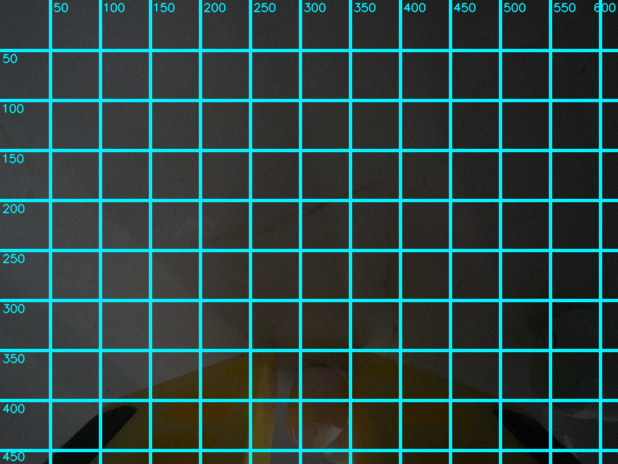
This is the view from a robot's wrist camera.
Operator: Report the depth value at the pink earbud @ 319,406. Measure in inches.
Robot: 3.3 inches
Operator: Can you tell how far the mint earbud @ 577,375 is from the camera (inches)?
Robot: 2.6 inches
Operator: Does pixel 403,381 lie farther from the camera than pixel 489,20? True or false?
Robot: true
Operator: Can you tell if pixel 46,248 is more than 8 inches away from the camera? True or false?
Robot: false
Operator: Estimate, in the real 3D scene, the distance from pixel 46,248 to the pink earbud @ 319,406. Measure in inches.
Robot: 2.8 inches
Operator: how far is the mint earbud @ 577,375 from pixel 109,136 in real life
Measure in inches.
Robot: 3.7 inches
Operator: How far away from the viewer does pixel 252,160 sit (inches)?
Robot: 2.6 inches
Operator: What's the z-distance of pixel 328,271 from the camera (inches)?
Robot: 3.0 inches
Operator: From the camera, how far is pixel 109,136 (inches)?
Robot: 2.7 inches
